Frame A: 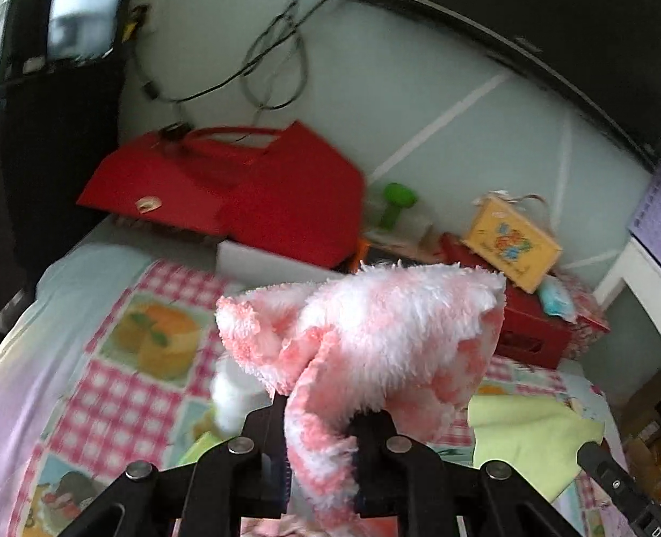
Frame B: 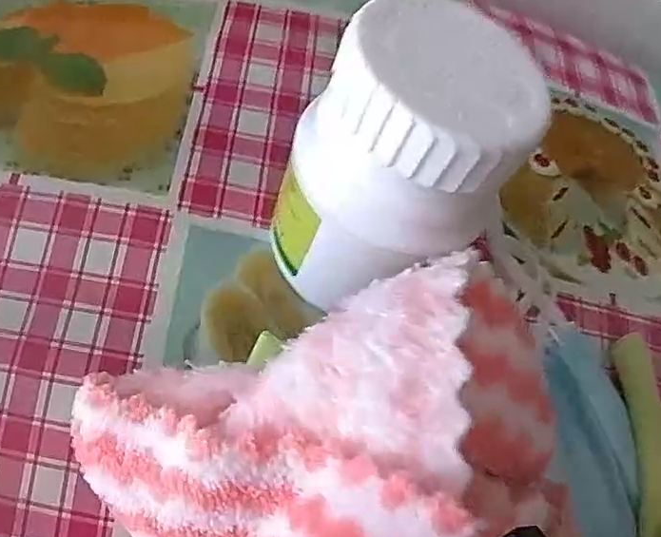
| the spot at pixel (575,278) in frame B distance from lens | 23.0 centimetres |
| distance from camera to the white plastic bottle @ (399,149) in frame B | 12.0 centimetres |
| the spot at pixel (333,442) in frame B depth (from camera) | 11.2 centimetres |
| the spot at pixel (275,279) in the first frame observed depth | 50.0 centimetres |
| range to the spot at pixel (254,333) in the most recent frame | 18.8 centimetres |
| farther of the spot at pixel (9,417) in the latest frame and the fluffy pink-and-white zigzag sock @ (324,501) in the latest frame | The spot at pixel (9,417) in the latest frame |
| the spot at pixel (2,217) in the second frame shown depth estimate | 18.1 centimetres |
